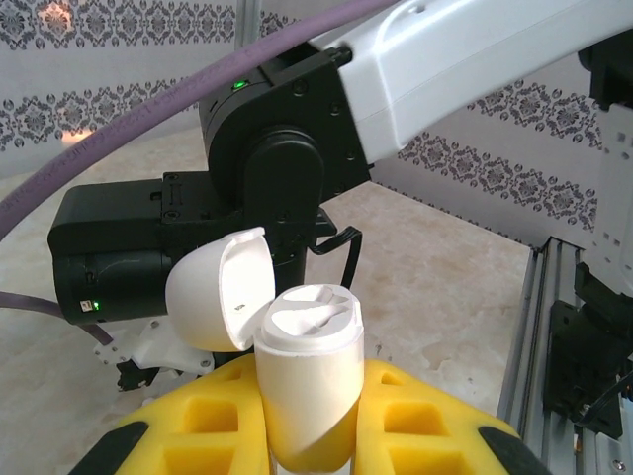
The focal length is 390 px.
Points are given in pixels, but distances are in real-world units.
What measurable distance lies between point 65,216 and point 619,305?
459mm

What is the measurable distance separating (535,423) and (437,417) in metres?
0.400

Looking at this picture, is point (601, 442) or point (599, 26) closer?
point (599, 26)

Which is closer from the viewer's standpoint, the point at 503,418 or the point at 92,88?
the point at 503,418

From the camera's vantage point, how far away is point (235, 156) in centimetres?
15.5

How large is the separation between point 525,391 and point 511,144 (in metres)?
0.444

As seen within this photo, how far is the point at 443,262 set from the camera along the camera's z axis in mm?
584

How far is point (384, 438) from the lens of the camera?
2.40 inches

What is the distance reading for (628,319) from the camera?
1.204ft

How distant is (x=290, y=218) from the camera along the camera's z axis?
164 mm

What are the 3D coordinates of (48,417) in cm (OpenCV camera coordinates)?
(-20.7, 14.0, 30.5)

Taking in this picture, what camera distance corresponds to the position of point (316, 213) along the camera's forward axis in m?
0.165

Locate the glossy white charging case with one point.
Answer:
(307,346)

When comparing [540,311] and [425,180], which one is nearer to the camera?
[540,311]

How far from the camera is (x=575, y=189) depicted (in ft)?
2.163

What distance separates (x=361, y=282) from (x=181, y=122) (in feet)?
1.807

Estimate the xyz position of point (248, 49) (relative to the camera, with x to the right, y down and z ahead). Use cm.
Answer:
(-2.0, -6.3, 12.7)

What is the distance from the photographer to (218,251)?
7.3 cm
